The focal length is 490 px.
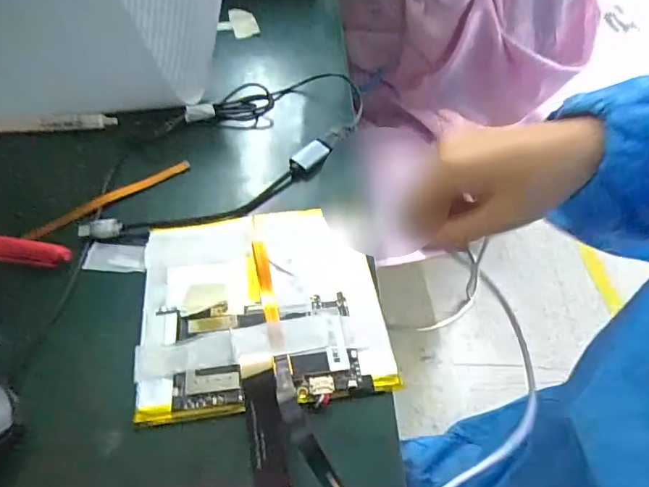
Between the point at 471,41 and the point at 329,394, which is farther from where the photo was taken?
the point at 471,41

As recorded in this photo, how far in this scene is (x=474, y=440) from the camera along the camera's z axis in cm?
41.2

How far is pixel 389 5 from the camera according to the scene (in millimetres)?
585

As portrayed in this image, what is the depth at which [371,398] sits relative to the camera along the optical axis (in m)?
0.24

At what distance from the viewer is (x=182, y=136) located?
38.5cm

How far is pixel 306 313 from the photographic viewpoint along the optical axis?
264mm

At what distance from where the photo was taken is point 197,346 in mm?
249

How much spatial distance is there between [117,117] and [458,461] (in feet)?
1.27

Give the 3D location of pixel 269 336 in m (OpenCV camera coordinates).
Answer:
(-0.028, 0.048, 0.252)

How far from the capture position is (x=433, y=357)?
3.542 feet

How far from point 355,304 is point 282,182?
11.0 cm

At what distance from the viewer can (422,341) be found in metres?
1.09

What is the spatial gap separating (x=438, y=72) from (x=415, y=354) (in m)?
0.72

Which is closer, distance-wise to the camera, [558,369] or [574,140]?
[574,140]

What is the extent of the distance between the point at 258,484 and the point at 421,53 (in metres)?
0.46

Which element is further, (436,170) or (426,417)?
(426,417)

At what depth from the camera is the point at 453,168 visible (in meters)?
0.27

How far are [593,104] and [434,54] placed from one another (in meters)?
0.27

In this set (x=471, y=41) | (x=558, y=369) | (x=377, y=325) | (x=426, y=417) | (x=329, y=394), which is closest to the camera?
(x=329, y=394)

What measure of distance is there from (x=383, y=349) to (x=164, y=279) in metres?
0.13

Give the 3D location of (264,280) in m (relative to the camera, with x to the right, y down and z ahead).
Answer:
(-0.035, 0.021, 0.278)

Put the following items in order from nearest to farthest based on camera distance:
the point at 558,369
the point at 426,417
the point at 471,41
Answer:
the point at 471,41, the point at 426,417, the point at 558,369

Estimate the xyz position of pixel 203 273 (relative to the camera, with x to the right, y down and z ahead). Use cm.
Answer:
(-7.0, 1.7, 28.2)
